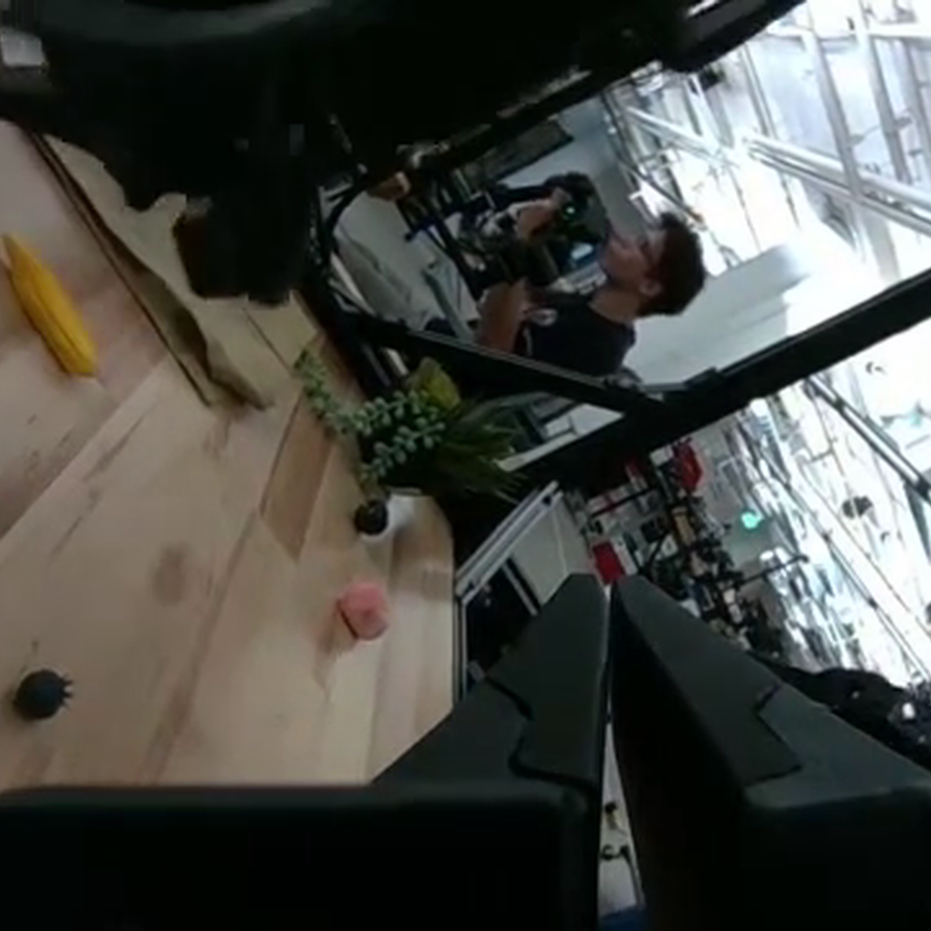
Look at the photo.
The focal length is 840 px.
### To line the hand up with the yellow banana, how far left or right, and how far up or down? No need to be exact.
0.22 metres left, then 0.01 metres up

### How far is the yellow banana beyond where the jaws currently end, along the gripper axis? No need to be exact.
0.26 metres

